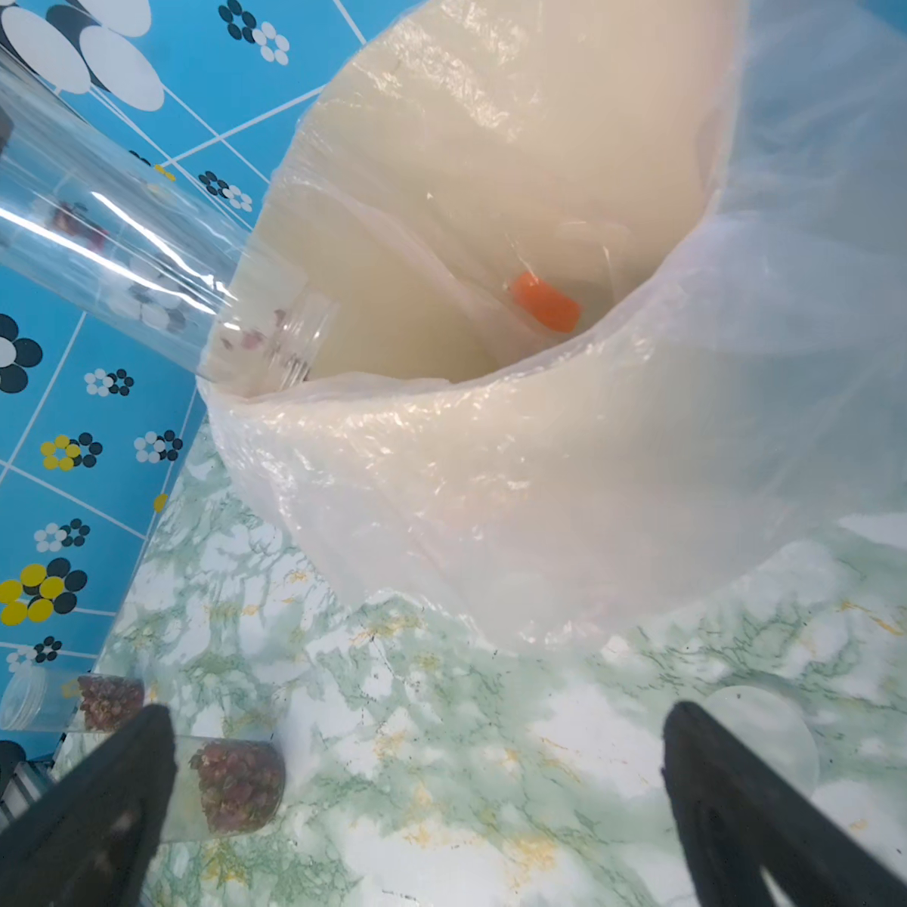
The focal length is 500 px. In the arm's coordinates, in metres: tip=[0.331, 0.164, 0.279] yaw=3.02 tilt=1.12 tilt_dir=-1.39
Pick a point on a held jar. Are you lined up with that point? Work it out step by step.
Held jar: at (60, 212)
Spot straight below the gripper: (657, 775)
Offset right in the image ≈ -0.114 m
Offset up in the image ≈ 0.160 m
Image right, in the arm's axes = (cos(yaw), sin(yaw)) = (cos(3.02), sin(3.02)) = (-0.993, 0.121)
Image up, in the arm's axes = (-sin(yaw), cos(yaw)) = (-0.121, -0.993)
Move = offset right · image right + offset up · image up = -0.114 · (-0.993, 0.121) + 0.160 · (-0.121, -0.993) = (0.094, -0.173) m
Goal = tip + move = (0.331, 0.164) + (0.094, -0.173) = (0.425, -0.009) m
Distance to move = √(0.094² + (-0.173)²) = 0.197 m
Lined up (within 0.02 m)? 0.197 ≥ 0.02, so no
